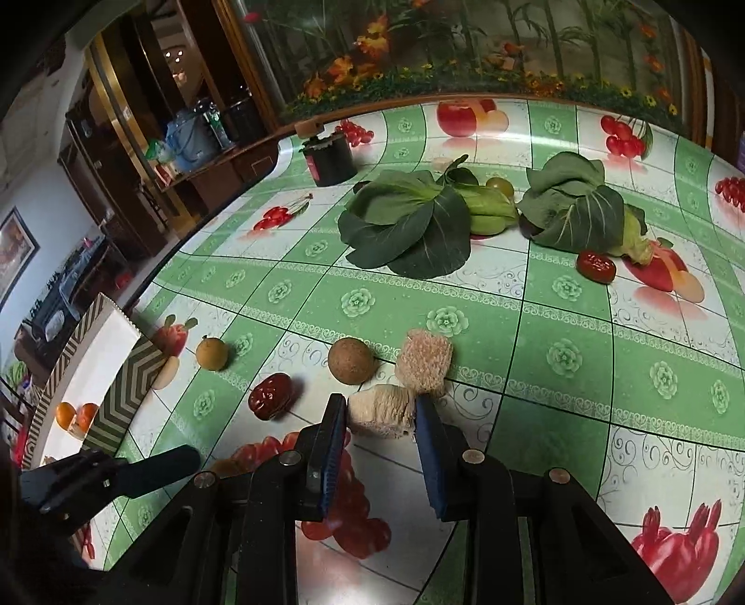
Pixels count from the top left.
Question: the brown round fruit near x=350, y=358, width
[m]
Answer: Approx. 0.024 m.

